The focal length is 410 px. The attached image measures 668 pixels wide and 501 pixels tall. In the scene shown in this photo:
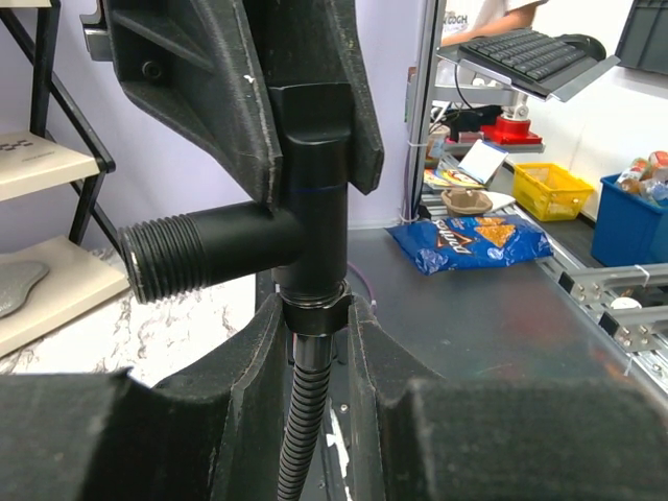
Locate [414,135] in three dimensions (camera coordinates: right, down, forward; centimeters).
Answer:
(15.3, -23.6, 80.1)

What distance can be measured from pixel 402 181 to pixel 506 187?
2.44 meters

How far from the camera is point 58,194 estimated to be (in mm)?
765

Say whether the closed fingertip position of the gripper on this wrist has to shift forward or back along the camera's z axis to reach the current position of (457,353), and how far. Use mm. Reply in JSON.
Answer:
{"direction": "forward", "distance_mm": 441}

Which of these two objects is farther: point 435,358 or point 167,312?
point 167,312

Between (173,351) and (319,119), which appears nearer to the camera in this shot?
(319,119)

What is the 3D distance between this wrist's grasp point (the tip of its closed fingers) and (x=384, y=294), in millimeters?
561

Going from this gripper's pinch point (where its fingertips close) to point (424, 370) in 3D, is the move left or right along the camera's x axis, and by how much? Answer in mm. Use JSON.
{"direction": "right", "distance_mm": 25}

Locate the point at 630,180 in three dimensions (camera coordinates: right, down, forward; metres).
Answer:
(1.480, -0.380, 2.033)

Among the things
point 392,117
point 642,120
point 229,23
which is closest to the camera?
point 229,23

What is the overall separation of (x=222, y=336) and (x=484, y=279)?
18.41 inches

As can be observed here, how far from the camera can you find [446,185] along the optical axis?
3.460 ft

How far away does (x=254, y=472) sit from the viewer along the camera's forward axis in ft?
0.27

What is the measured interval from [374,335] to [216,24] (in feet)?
0.28

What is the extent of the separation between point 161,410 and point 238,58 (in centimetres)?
8.3

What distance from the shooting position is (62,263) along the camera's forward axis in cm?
70.7

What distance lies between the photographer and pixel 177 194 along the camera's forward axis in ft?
2.71

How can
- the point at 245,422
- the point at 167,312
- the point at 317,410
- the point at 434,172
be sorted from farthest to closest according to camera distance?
the point at 434,172, the point at 167,312, the point at 317,410, the point at 245,422

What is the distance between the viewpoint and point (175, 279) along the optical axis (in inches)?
3.79

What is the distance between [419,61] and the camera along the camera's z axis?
28.90 inches

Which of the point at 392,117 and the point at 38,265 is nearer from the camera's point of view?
the point at 38,265

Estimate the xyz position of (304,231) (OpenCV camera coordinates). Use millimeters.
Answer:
(-9, -7, 116)

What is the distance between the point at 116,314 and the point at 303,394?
1.952 ft

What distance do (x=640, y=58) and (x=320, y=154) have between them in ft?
8.69

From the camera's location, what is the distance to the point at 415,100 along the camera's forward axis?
0.77 metres

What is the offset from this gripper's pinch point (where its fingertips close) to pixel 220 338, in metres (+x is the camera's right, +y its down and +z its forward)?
(-0.166, 0.104, 0.455)

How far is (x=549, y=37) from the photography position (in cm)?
73.3
